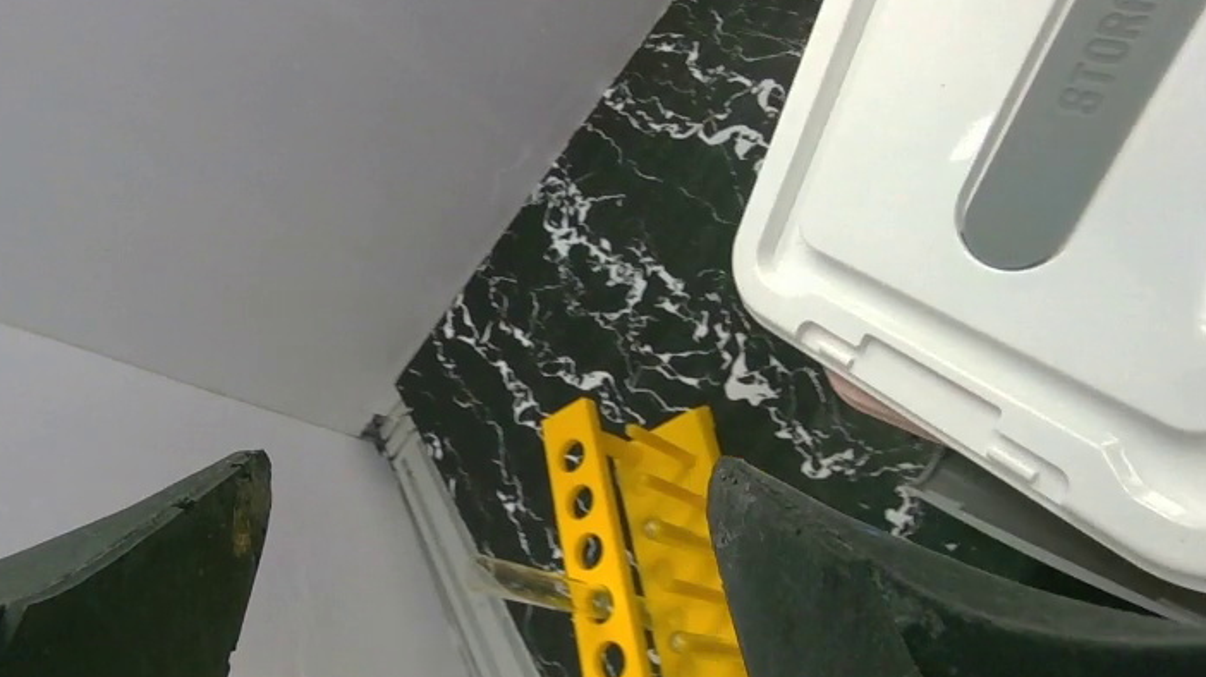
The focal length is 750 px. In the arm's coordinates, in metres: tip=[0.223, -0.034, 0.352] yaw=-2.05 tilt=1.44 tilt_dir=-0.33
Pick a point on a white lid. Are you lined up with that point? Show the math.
White lid: pixel (988, 248)
Going straight down, the gripper lands at: (999, 649)
Offset right in the image ~ 0.073 m
Offset up in the image ~ 0.113 m
Image right, in the arm's axes = (cos(yaw), sin(yaw)) = (cos(-2.05), sin(-2.05)) = (-0.461, -0.887)
Image up, in the arm's axes = (-sin(yaw), cos(yaw)) = (0.887, -0.461)
Move = offset right * image right + offset up * image up = 0.073 * (-0.461, -0.887) + 0.113 * (0.887, -0.461) = (0.067, -0.117) m
New position = tip + move = (0.223, -0.034) + (0.067, -0.117) = (0.290, -0.151) m
Length of the move = sqrt(0.067**2 + (-0.117)**2) = 0.135 m
Lined up (within 0.02 m)? 0.135 >= 0.02, so no
